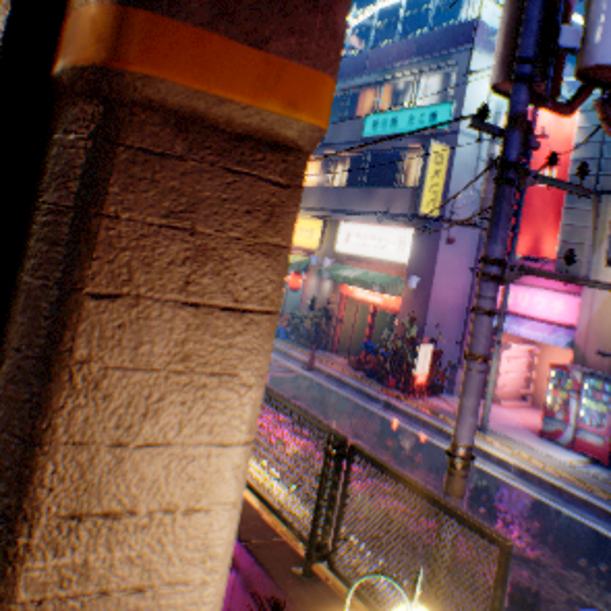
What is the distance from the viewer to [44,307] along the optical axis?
3.75m

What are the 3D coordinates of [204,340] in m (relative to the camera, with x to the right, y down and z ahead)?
(-0.56, 0.17, 4.07)

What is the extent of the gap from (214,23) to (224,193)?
3.18 ft

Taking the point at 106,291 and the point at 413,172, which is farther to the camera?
the point at 413,172

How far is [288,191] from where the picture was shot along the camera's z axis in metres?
4.14

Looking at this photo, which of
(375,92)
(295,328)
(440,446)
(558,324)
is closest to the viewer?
(440,446)

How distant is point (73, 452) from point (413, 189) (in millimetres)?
20710

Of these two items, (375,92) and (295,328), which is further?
(295,328)

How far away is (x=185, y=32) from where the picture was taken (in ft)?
11.7

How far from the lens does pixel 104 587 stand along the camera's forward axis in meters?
4.07

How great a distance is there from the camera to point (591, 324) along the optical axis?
18081mm

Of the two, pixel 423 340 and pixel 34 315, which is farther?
pixel 423 340

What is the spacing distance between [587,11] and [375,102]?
855 inches

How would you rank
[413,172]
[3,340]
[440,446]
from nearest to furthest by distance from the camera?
[3,340]
[440,446]
[413,172]

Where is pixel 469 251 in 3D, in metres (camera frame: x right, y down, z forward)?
(5.68, -1.91, 22.26)

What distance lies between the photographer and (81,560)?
13.1 ft

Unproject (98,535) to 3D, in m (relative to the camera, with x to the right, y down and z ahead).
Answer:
(-1.06, 1.18, 4.00)

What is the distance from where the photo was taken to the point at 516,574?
405 inches

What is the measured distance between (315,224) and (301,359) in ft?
24.0

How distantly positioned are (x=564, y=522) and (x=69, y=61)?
12170mm

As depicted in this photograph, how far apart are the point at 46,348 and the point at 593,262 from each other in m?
17.4

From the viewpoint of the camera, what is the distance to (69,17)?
3.96 m

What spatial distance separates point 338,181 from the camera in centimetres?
2955
